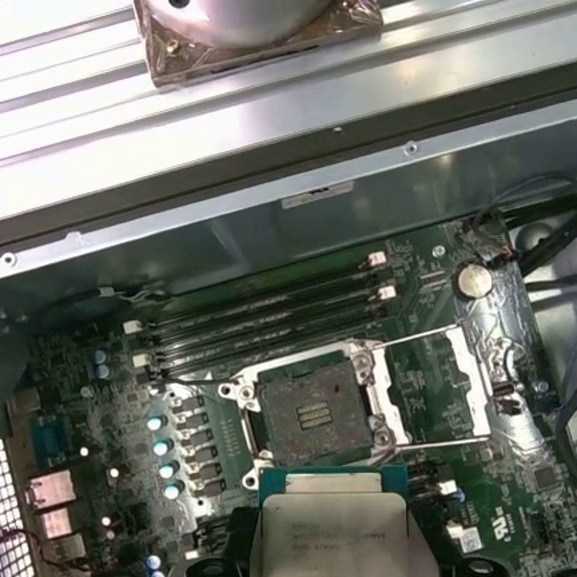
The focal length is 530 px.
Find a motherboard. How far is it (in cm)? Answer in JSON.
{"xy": [381, 353], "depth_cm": 30.8}
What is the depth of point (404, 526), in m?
0.157
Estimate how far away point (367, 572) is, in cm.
15.7
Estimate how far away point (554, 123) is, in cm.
17.4
